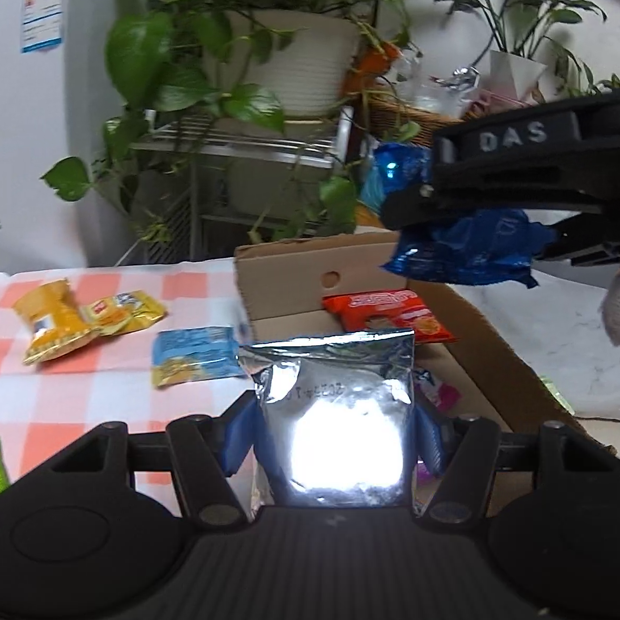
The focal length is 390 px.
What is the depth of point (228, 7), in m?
0.275
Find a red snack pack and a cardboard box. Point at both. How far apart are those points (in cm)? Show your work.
Red snack pack: at (390, 313), depth ≈ 35.2 cm
Cardboard box: at (287, 274), depth ≈ 36.1 cm
Gap across the image ≈ 10.0 cm
Depth gap = 36.1 - 35.2 = 0.9 cm
Straight-line distance = sqrt(gap across the image^2 + depth gap^2) = sqrt(10.0^2 + 0.9^2) = 10.0 cm
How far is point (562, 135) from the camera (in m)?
0.084
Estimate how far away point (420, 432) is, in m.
0.120
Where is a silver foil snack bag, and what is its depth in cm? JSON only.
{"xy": [337, 411], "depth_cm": 12.5}
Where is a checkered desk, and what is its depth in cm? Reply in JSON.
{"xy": [50, 390], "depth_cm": 27.1}
